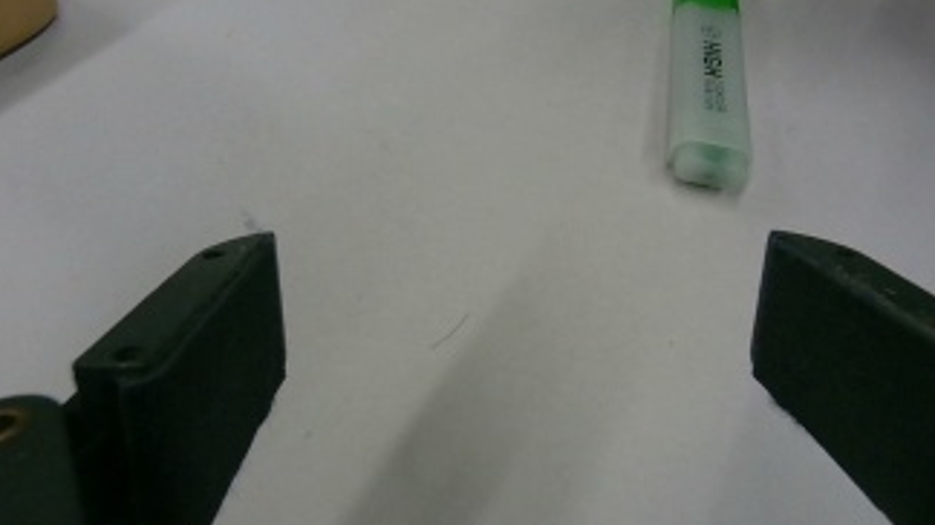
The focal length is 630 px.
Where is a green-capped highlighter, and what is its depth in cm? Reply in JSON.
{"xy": [711, 131], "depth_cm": 19.6}
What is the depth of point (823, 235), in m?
0.197
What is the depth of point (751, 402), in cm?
16.3
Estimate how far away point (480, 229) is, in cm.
18.8
